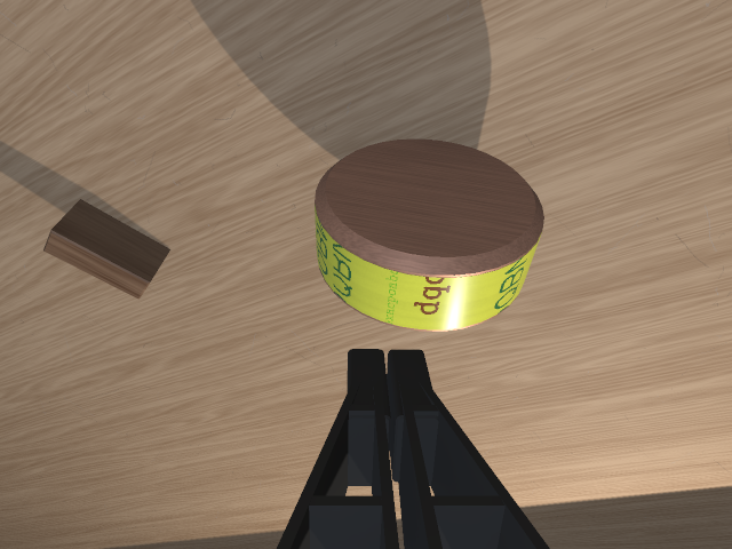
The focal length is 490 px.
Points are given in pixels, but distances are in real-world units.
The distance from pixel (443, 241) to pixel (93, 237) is 0.187 metres.
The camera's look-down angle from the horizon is 47 degrees.
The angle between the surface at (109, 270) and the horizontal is 1 degree.
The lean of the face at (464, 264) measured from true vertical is 43 degrees.
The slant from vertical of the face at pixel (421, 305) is 88 degrees.
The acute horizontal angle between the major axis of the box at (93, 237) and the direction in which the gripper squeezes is 36 degrees.
